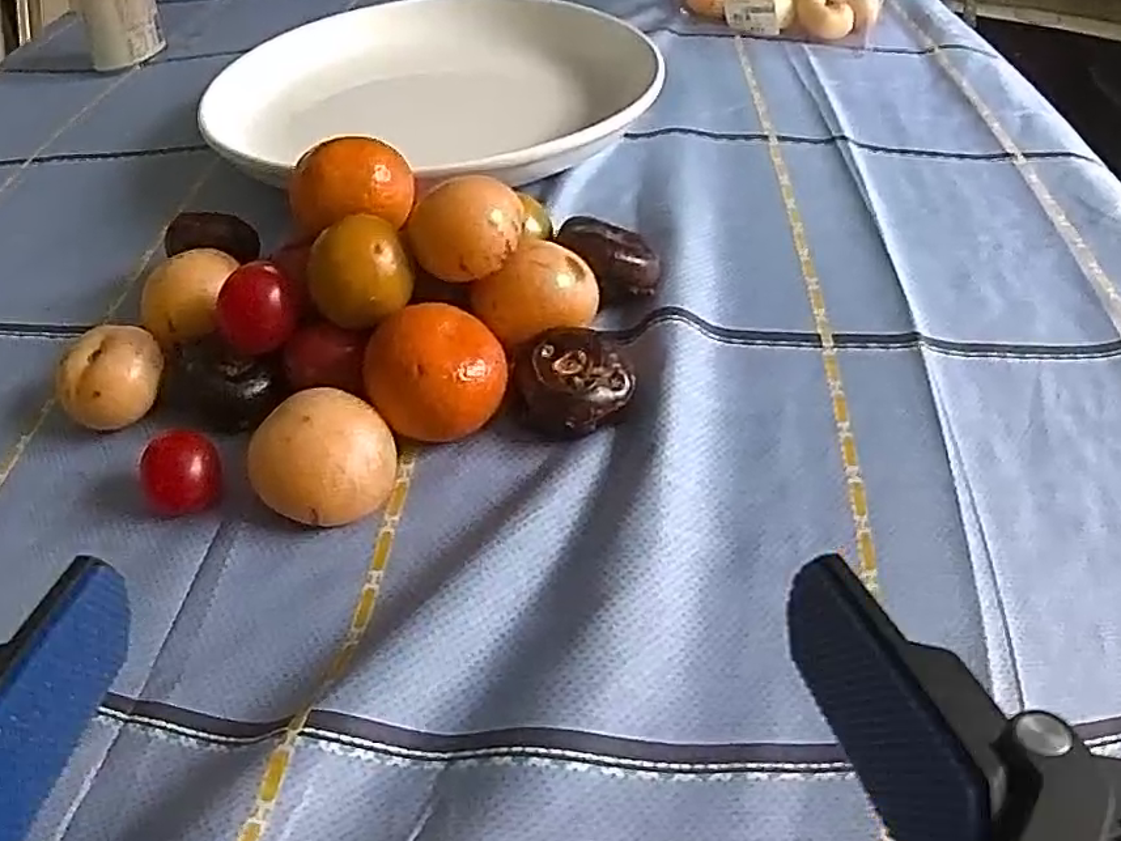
> If the image centre were the origin and the x-axis pointed left, would the drink can at (x=119, y=8)'s x value be negative or positive? Format: JSON
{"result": "positive"}
> In top-left-origin pixel coordinates, would checking whether the y of the drink can at (x=119, y=8) is below the y of the small red tomato at (x=178, y=472) numerically return true? Format: JSON
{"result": "yes"}
> If the camera were focused on the drink can at (x=119, y=8), would switching to the small red tomato at (x=178, y=472) mean focusing farther away? Format: JSON
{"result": "no"}
> Tap the tan fruit at (x=322, y=455) on its side nearest the drink can at (x=119, y=8). Does it scoot right or left as the camera sees it? Format: JSON
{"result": "right"}
